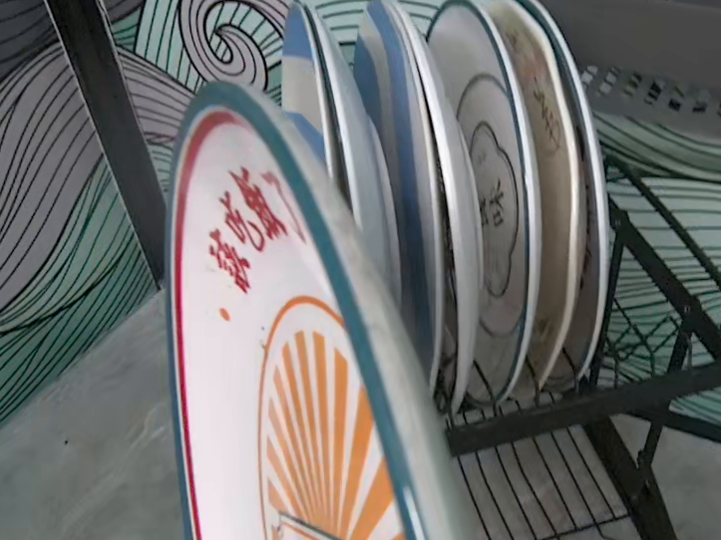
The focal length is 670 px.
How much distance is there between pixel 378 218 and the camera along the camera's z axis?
0.943 feet

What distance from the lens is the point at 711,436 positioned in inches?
23.34

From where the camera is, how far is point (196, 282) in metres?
0.203

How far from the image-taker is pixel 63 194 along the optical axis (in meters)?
0.790

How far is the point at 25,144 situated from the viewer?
748mm

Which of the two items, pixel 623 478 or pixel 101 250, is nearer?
pixel 623 478

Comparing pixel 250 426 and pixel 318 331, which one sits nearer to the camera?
pixel 318 331

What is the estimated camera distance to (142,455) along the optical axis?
65.6 centimetres

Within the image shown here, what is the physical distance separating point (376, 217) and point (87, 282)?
628 millimetres

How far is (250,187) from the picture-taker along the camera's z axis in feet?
0.516

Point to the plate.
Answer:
[309,539]

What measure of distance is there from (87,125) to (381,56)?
1.772 ft

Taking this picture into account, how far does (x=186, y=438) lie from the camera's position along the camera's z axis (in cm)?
22.2

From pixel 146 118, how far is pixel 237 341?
668 millimetres

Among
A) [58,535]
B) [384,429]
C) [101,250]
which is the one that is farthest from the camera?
[101,250]

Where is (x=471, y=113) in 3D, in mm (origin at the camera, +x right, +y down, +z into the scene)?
(56, -69, 333)

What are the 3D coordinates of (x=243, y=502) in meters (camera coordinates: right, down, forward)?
(-0.033, 0.065, 0.202)

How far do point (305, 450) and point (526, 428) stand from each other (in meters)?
0.190
